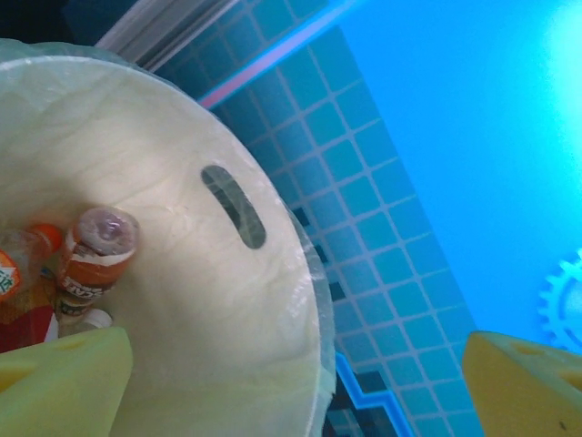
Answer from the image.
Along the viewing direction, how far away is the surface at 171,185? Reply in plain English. Estimated at 32.2 centimetres.
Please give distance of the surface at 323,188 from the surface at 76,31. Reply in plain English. Looks like 26.6 centimetres.
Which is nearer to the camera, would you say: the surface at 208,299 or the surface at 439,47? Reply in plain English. The surface at 439,47 is closer to the camera.
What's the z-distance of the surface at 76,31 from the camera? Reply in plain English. Maybe 31.5 centimetres.
